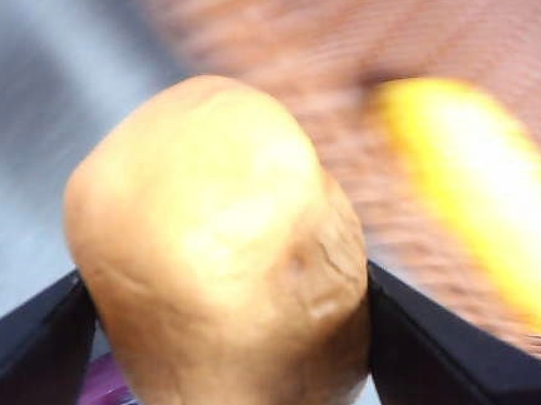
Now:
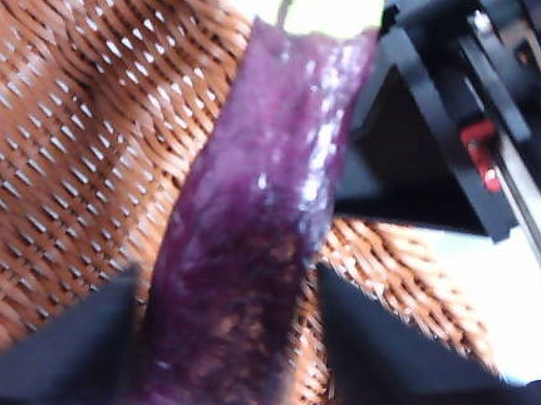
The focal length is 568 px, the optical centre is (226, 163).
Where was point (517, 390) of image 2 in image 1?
on the gripper
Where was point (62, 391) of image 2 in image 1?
on the gripper
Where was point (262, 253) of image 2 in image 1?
moved
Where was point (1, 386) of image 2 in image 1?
on the gripper
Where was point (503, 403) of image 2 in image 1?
on the gripper
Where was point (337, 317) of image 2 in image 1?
on the gripper
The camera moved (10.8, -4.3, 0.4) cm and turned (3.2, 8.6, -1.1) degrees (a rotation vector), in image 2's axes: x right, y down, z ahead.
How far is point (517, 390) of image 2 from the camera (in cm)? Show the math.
Same point in image 1: it moves with the camera, so can't triangulate
Depth ≈ 5.6 cm
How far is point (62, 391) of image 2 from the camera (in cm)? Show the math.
Same point in image 1: it moves with the camera, so can't triangulate
Depth ≈ 5.7 cm
